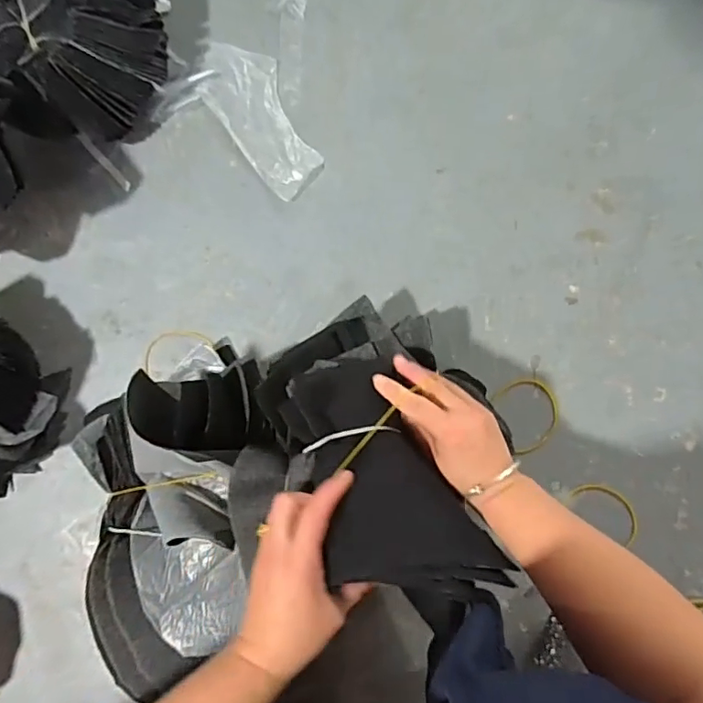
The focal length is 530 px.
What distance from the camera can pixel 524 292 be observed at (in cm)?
56.5

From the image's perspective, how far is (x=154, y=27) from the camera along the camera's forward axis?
1.975ft

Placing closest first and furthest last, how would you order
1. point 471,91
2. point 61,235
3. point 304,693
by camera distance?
1. point 304,693
2. point 471,91
3. point 61,235

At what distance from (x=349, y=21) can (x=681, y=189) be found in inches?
16.99

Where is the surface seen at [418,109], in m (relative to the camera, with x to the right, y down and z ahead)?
(0.081, -0.281, 0.595)

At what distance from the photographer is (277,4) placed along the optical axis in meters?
0.635

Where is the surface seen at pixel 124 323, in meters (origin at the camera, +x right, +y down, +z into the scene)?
(-0.255, -0.034, 0.631)

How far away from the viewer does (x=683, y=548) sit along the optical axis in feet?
1.677

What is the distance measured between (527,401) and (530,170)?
0.867ft

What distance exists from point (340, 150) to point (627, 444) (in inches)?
17.94

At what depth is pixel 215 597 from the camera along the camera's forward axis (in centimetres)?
53.8

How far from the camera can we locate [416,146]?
1.955 feet

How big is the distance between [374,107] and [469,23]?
0.148 m

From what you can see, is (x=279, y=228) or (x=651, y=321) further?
(x=279, y=228)

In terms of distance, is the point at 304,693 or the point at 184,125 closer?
the point at 304,693

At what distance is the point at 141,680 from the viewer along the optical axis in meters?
0.537

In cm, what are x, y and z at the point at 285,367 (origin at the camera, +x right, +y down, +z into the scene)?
(-5.6, 1.3, 48.2)

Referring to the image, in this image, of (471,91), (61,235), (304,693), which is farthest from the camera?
(61,235)

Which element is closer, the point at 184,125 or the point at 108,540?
the point at 108,540

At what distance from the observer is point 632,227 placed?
55.2 centimetres

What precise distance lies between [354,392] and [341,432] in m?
0.039

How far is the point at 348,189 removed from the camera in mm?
605

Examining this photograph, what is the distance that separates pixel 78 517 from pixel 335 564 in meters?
0.348
